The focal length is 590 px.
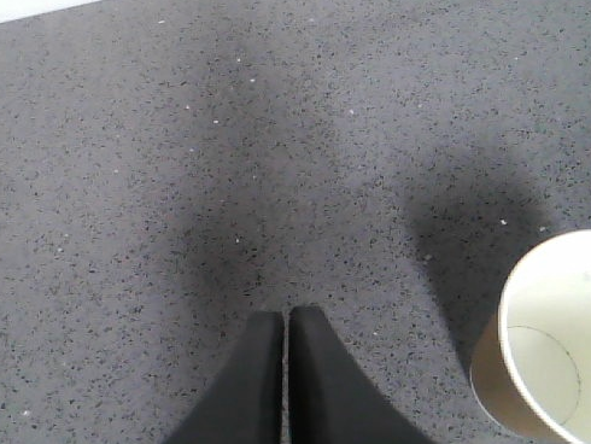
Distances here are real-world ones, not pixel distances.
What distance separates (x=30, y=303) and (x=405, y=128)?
279mm

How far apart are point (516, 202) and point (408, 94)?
0.350ft

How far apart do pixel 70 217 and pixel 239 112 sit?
5.48 inches

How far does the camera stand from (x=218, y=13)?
0.470m

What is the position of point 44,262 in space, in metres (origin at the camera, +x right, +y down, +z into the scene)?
(-0.170, 0.027, 0.403)

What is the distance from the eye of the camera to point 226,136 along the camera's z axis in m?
0.422

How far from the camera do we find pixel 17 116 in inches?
17.65

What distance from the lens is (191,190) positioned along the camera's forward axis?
408 mm

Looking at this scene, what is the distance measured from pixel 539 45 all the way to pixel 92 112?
333 millimetres

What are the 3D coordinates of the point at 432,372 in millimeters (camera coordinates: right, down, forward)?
(79, 87, 351)

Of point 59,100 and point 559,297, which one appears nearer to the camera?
point 559,297

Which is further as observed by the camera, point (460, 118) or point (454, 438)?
point (460, 118)

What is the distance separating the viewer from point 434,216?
0.388 m

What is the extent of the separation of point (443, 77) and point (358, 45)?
0.223ft

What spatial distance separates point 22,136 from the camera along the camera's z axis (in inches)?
17.32

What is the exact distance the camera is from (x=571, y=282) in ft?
0.936

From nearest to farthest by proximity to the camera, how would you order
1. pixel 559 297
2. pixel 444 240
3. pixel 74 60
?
pixel 559 297
pixel 444 240
pixel 74 60

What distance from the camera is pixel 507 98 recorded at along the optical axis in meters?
0.420

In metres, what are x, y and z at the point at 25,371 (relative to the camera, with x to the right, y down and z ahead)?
(-0.170, 0.094, 0.377)

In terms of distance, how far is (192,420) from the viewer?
3.11 inches

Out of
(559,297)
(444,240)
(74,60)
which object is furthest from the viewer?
(74,60)

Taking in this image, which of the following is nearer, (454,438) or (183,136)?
(454,438)

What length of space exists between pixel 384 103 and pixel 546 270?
0.192 meters
